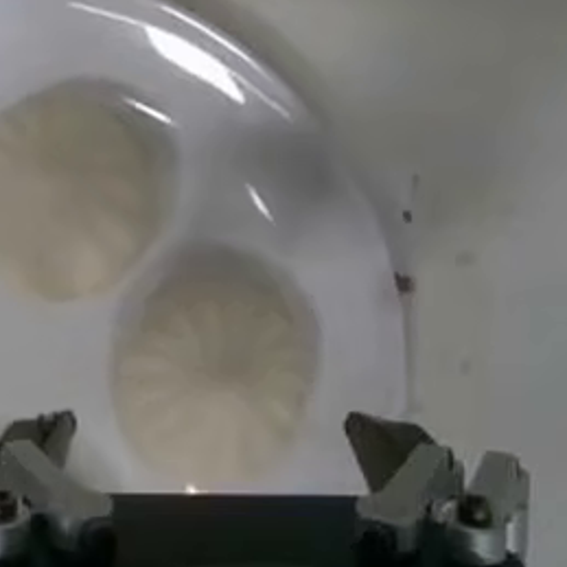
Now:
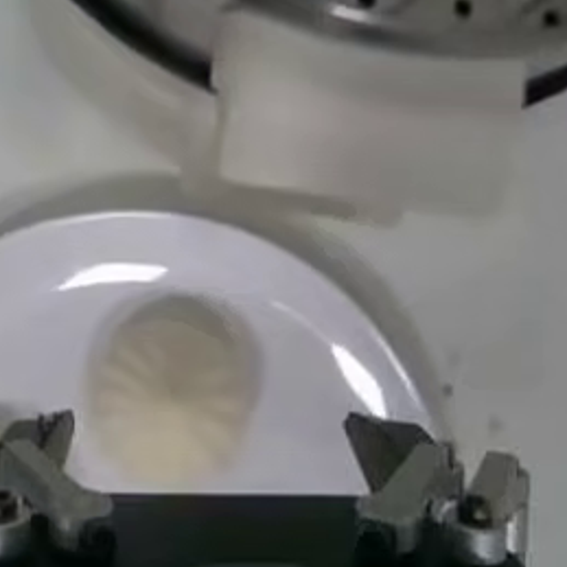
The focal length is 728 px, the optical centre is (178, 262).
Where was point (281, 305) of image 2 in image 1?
[203, 98]
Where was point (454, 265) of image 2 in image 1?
[420, 69]
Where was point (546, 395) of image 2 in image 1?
[527, 227]
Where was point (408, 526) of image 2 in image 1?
on the gripper
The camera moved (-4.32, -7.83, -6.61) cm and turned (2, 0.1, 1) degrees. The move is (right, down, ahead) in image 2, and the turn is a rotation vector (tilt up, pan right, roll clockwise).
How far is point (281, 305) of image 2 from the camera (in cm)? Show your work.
In image 1: (203, 98)
Lens distortion: small
Without the rotation = (203, 98) rotated by (-2, -0.1, -1) degrees = (199, 124)
Parallax in y = 124 - 305 = -181 px
Pixels from centre = 124 - 262 = -138 px
Depth = (focal length × move down - pixels from centre × move ahead) / parallax = (728 × (-7.83) - (-138) × (-6.61)) / (-181) = (-5700.24 - 912.18) / (-181) = -6612.42 / (-181) = 36.5 cm
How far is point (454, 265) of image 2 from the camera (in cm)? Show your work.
In image 1: (420, 69)
Lens distortion: small
Without the rotation = (420, 69) rotated by (-2, -0.1, -1) degrees = (413, 92)
Parallax in y = 92 - 265 = -173 px
Pixels from centre = 92 - 262 = -170 px
Depth = (focal length × move down - pixels from centre × move ahead) / parallax = (728 × (-7.83) - (-170) × (-6.61)) / (-173) = (-5700.24 - 1123.7) / (-173) = -6823.94 / (-173) = 39.4 cm
